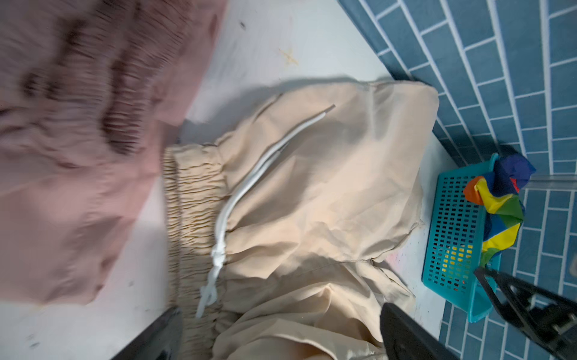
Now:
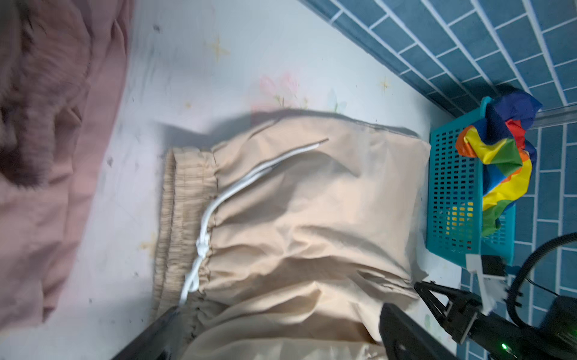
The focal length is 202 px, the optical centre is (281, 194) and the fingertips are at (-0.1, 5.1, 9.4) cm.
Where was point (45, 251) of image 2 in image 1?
[106, 224]
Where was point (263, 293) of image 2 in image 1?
[278, 296]
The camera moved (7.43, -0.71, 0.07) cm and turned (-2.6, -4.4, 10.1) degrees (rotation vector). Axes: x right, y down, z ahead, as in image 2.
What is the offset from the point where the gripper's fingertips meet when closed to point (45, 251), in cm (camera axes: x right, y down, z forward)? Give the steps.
Match in image 1: (106, 224)
Lens distortion: small
Corrected for the turn = (106, 224) rotated by (2.6, 4.4, -10.1) degrees = (139, 240)
Shift in x = 139 - 45 = 94 px
Pixels from centre = 139 - 281 = -142 px
Depth = (focal length × move right - pixels from centre × move ahead) / shift = (202 × 7.43 - (-142) × 0.07) / 94 = (1500.86 - (-9.94)) / 94 = 1510.8 / 94 = 16.1 cm
Right of the camera ≈ -18.8 cm
Down from the camera ≈ 4.1 cm
Offset = (right, down, depth) - fingertips = (-18.8, 4.1, 16.1) - (-0.1, 5.1, 9.4) = (-18.7, -1.0, 6.7) cm
Between the fingers? no
